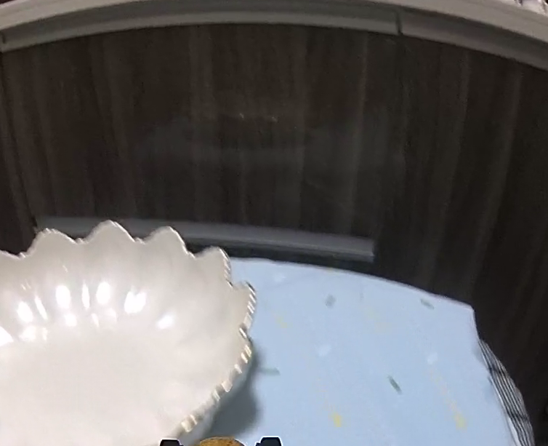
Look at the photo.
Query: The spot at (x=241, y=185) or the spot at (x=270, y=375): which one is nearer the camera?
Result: the spot at (x=270, y=375)
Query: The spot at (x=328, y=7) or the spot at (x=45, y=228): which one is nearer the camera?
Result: the spot at (x=328, y=7)
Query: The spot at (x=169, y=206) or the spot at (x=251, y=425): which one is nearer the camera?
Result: the spot at (x=251, y=425)
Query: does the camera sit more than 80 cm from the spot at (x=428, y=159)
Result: no
